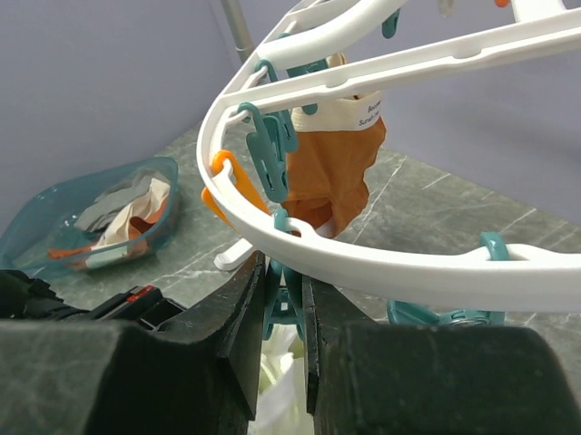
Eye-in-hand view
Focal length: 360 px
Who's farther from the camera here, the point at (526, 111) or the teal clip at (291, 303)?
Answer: the point at (526, 111)
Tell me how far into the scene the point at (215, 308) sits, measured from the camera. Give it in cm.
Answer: 8.7 cm
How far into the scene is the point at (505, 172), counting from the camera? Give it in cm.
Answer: 58.1 cm
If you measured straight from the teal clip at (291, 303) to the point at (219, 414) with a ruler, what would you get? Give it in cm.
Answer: 6.7 cm
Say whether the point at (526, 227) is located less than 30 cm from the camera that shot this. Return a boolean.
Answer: false
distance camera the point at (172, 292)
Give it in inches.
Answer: 24.9 in
